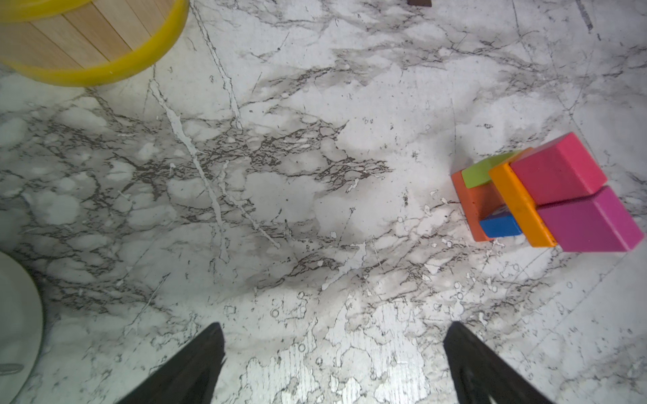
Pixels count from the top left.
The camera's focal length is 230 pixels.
Q: Can you tell if the tower near (546, 196) is more than 3 in away from the camera? True or false?
A: true
Q: How far is the point at (373, 281) to the tower near (546, 196)? Use inches.
A: 4.9
Q: camera to the point at (471, 155) distance pls
Use inches.
A: 8.5
Q: Length of the straight line joining the point at (512, 92) and the point at (480, 152)? Use inches.
A: 3.1
Q: Which object has the greater depth, the point at (480, 152) or the point at (373, 281)?
A: point at (480, 152)
Q: Which object lies further away from the lens, the point at (512, 92) or the point at (436, 275)?
A: point at (512, 92)
